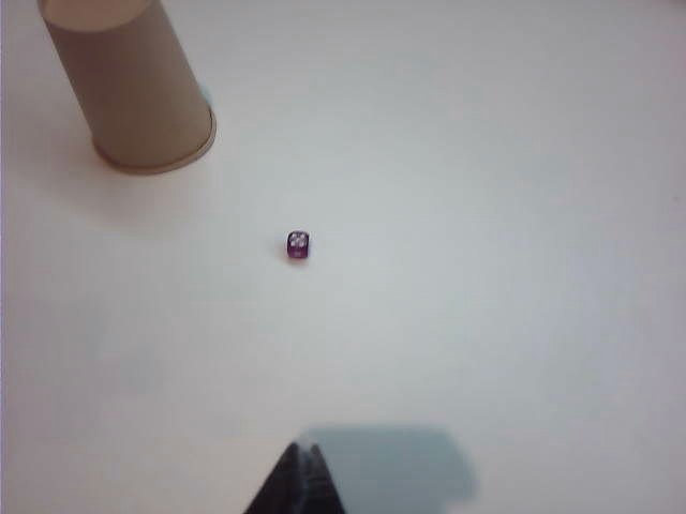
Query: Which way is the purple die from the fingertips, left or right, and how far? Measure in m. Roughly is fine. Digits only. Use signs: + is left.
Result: 0.02
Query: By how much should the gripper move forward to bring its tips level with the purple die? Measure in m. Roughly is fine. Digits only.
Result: 0.18
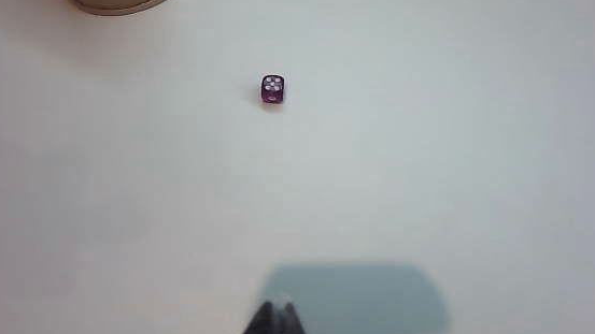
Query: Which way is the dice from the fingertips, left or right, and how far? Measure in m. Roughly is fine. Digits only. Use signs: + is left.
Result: 0.02
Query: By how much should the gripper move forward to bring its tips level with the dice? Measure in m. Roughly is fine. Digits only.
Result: 0.17
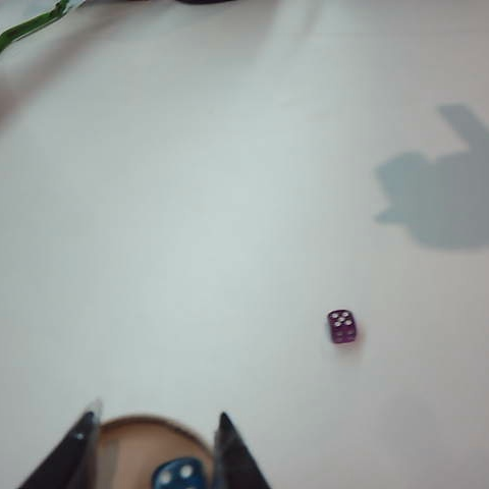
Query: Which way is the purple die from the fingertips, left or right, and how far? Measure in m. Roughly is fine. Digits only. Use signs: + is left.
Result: -0.08
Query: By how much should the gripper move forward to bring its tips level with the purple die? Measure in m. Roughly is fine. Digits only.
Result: 0.11
